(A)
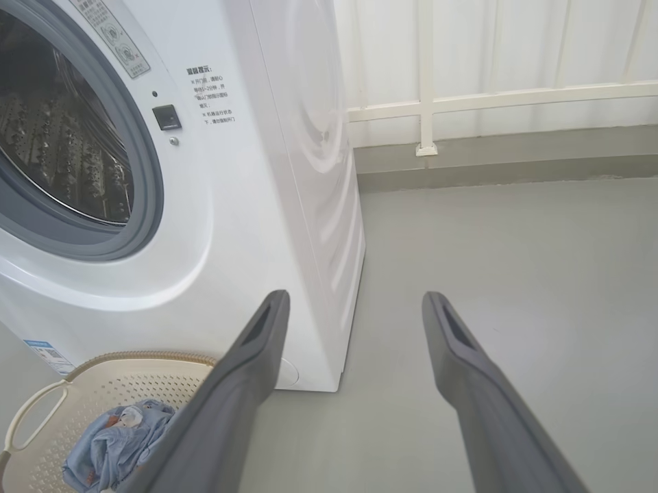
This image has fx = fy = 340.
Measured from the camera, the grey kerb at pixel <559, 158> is 39.4 inches away.
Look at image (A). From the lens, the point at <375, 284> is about 31.3 inches away.
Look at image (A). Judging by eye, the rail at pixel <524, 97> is 42.0 inches from the camera.
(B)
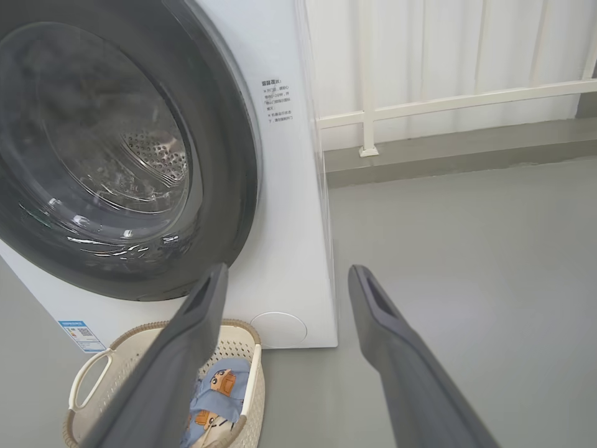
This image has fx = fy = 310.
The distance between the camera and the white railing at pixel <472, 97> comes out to 47.6 inches.
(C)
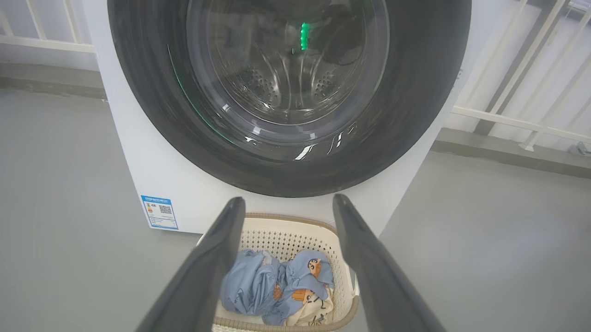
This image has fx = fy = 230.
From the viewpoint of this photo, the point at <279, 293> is 18.5 inches away.
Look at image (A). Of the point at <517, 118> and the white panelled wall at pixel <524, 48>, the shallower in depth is the white panelled wall at pixel <524, 48>.
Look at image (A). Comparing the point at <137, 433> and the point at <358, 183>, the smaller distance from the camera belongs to the point at <137, 433>.
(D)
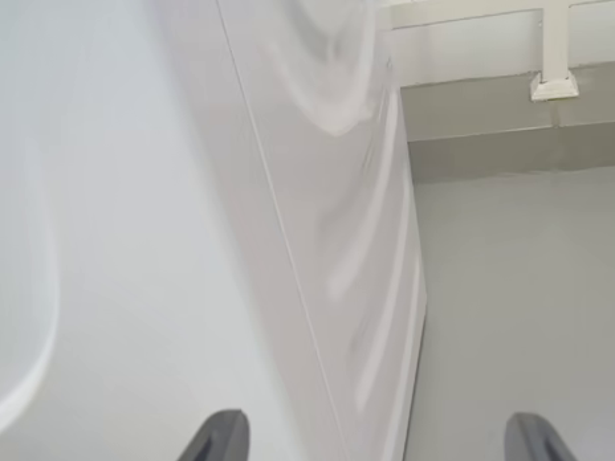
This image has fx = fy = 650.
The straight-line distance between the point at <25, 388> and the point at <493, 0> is 38.8 inches.
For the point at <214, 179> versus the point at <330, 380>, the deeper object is the point at <330, 380>.
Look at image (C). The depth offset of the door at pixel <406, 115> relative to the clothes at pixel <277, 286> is -4.6 inches.
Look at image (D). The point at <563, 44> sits 43.2 inches from the camera.
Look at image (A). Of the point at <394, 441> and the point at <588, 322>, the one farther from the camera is the point at <588, 322>.
